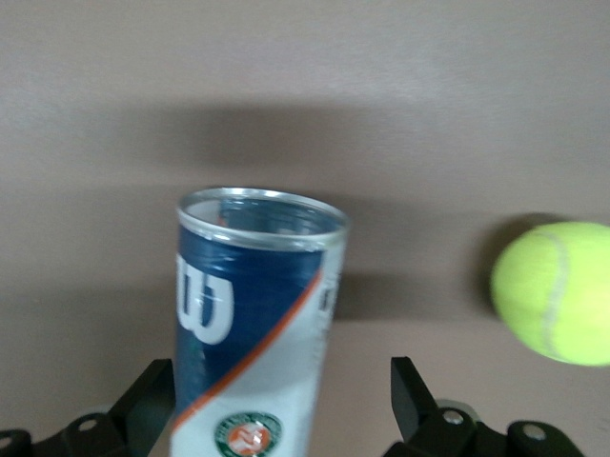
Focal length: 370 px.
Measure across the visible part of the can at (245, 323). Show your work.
Actual span ≈ 6.6 cm
Edges: (177, 321), (329, 326)
Apparent span = √((329 - 177)² + (326 - 321)²) = 152 px
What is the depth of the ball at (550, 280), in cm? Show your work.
Actual span ≈ 5.9 cm
Edges: (550, 224), (550, 357)
Apparent span = 357 - 224 = 133 px
Distance = focal length · actual span / apparent span = 370 · 5.9 / 133 = 16.4 cm
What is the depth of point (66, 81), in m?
0.18
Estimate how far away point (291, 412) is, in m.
0.16
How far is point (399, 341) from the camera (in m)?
0.22
